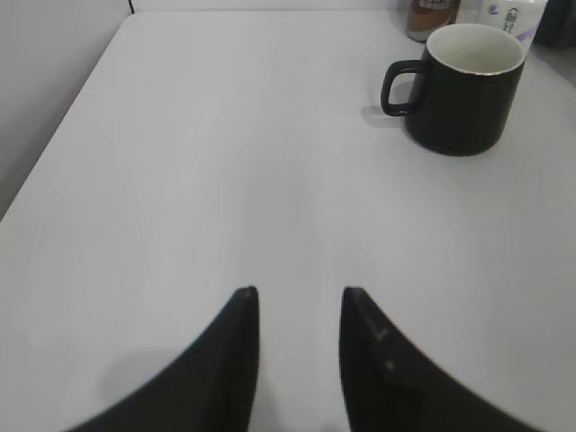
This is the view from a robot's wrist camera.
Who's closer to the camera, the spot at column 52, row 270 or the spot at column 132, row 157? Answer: The spot at column 52, row 270
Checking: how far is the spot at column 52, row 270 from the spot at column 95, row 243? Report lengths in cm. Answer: 3.5 cm
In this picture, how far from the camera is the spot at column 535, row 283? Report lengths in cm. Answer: 31.6 cm
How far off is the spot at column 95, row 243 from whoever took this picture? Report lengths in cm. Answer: 35.0 cm
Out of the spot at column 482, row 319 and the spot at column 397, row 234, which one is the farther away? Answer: The spot at column 397, row 234
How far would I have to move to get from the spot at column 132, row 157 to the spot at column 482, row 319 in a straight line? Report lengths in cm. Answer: 32.3 cm
